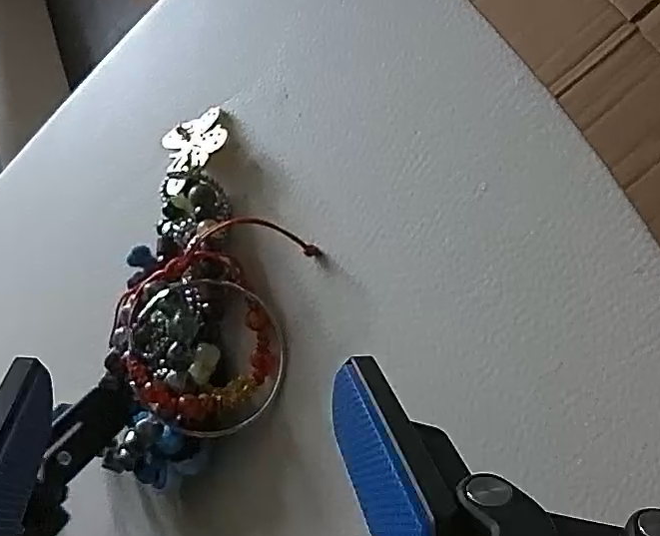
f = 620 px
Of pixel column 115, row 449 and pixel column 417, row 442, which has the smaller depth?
pixel column 417, row 442
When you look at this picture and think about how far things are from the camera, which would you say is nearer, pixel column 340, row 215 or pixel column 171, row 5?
pixel column 340, row 215
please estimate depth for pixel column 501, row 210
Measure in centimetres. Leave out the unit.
16.6
